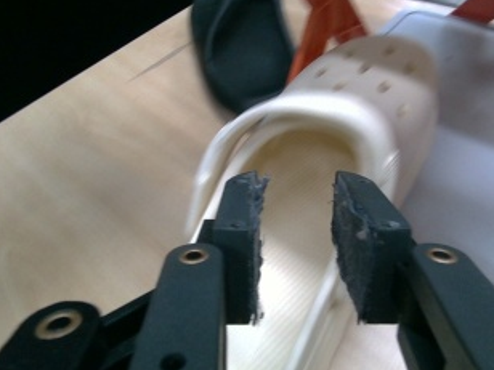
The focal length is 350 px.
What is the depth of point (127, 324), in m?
0.065
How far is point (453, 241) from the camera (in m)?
0.212
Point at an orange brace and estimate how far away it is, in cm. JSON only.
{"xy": [334, 21], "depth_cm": 27.4}
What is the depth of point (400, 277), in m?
0.073
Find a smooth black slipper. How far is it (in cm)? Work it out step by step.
Position in the image: (242, 39)
Edges: (199, 57), (288, 34)
Span in pixels = √((288 - 199)² + (57 - 34)²) = 92 px
Real span ≈ 8.9 cm
Distance from the camera = focal length × real span / span in pixels = 350 × 8.9 / 92 = 33.9 cm
